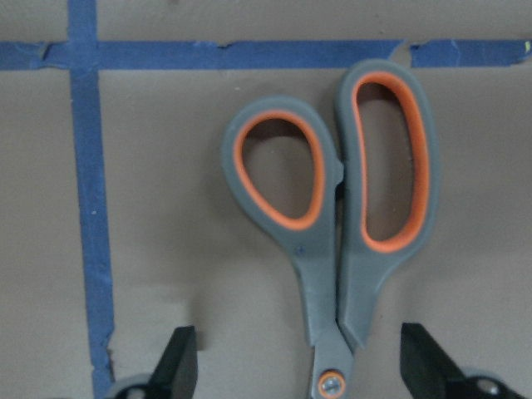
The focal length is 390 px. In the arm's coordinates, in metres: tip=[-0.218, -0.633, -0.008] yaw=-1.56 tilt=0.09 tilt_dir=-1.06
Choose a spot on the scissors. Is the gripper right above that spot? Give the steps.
Scissors: pixel (338, 303)
Going straight down, the gripper lands at: (296, 338)
Gap right in the picture ≈ 0.015 m
Gap up in the picture ≈ 0.018 m
Picture right, in the arm's axes = (cos(yaw), sin(yaw)) = (cos(-1.56), sin(-1.56)) = (0.011, -1.000)
Picture up, in the arm's axes = (-sin(yaw), cos(yaw)) = (1.000, 0.011)
Move = gap right × picture right + gap up × picture up = 0.015 × (0.011, -1.000) + 0.018 × (1.000, 0.011) = (0.018, -0.015) m
New position = tip + move = (-0.218, -0.633) + (0.018, -0.015) = (-0.200, -0.648) m
Length of the move = √(0.018² + (-0.015)²) = 0.023 m
Lined up (within 0.02 m)? 0.023 ≥ 0.02, so no
